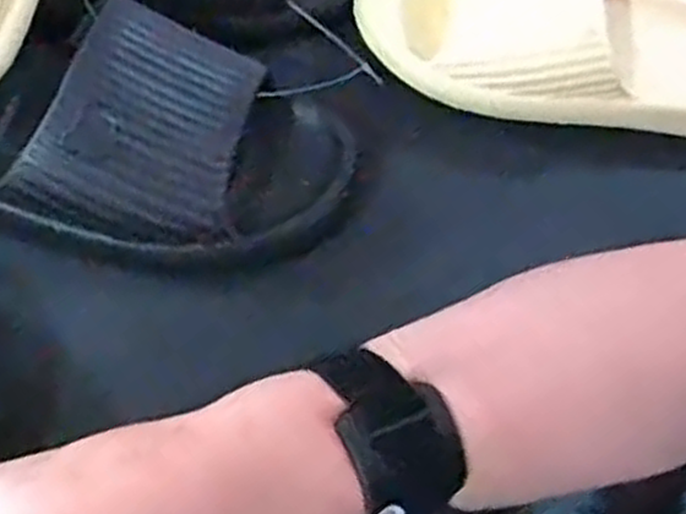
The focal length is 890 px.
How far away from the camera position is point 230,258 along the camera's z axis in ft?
1.292

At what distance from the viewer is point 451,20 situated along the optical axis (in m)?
0.467

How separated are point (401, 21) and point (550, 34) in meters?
0.078

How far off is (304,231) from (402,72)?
0.118 m

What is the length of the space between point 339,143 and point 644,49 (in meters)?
0.204

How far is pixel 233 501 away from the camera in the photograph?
23.8 cm

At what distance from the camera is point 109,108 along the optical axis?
380 millimetres

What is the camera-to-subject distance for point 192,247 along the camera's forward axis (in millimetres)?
392

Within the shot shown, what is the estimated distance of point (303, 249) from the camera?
0.409 m

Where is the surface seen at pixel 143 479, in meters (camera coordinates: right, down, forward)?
(-0.052, 0.057, 0.229)

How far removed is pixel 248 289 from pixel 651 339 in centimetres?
16.7

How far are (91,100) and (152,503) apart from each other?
0.210 metres

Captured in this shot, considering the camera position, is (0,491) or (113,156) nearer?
(0,491)

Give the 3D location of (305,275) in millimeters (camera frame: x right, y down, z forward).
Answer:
(-18, 8, 404)

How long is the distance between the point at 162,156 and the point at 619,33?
289 mm

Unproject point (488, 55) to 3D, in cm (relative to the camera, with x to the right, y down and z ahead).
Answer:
(7.3, -10.4, 46.0)

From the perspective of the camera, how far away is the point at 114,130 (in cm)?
38.0

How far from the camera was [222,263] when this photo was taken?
15.49 inches

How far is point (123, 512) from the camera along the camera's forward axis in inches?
8.76
